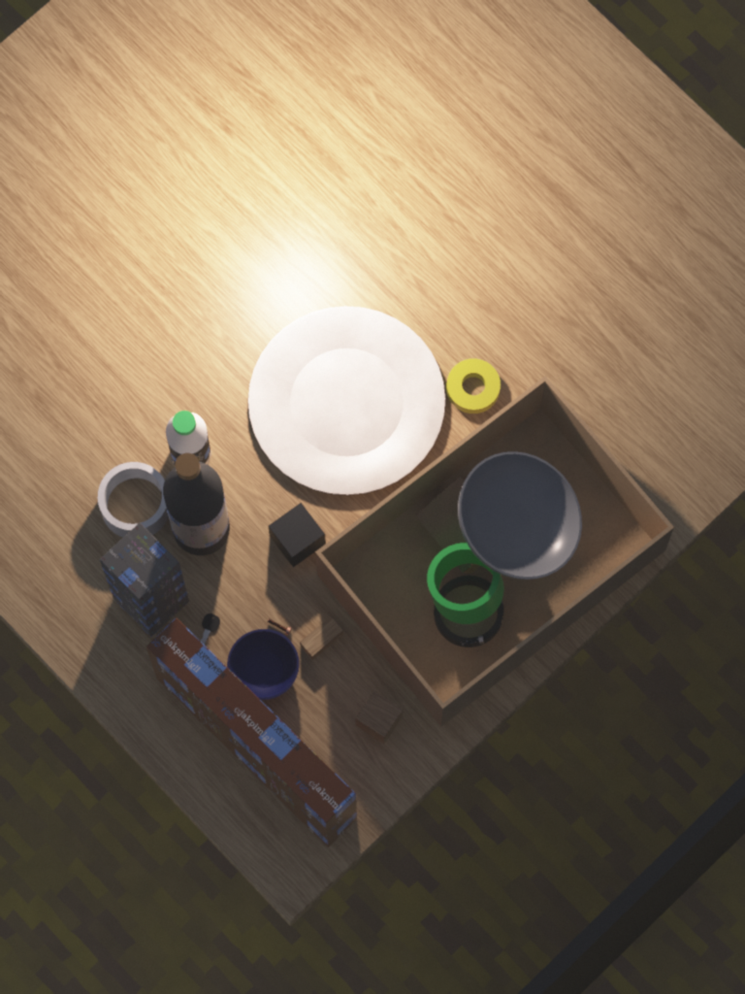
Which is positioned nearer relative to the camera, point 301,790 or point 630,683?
point 301,790

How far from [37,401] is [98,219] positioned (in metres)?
0.27

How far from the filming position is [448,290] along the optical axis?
13.397 feet

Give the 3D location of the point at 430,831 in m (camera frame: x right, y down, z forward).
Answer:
(0.089, 0.514, 4.649)

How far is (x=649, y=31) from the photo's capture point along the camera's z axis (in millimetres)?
5005

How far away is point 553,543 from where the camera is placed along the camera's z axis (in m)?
3.90

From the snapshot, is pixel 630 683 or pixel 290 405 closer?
pixel 290 405

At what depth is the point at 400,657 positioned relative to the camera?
12.577 feet

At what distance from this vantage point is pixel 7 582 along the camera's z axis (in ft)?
13.04

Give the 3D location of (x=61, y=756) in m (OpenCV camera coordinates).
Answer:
(-0.482, 0.402, 4.681)

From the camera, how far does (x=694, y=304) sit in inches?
160.54

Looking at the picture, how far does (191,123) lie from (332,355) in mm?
388

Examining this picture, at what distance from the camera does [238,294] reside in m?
4.08

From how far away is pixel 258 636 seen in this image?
3.93m

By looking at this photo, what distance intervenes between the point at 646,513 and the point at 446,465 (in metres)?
0.27

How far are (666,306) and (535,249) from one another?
193 millimetres

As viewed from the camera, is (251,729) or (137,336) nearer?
(251,729)
